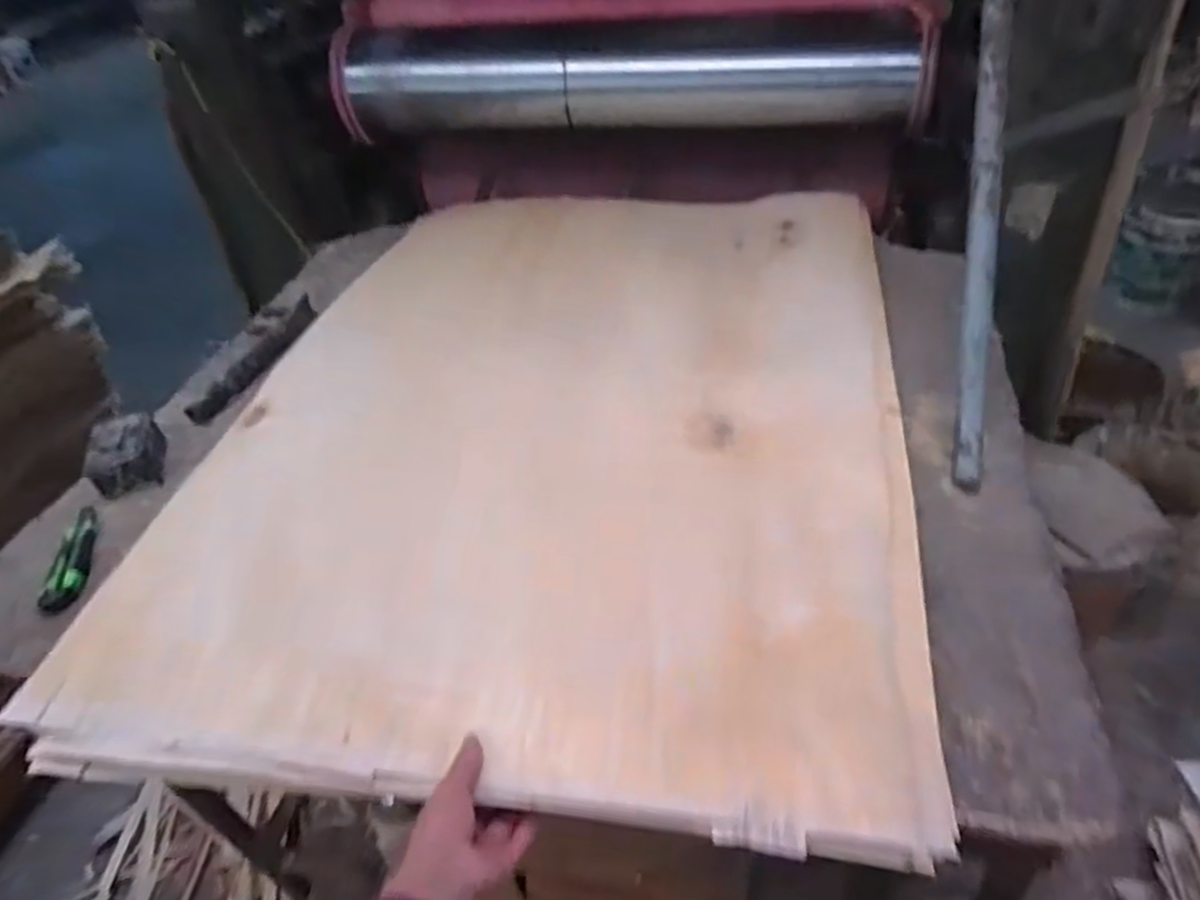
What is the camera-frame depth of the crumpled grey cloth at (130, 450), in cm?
100.3
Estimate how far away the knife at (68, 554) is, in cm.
90.8
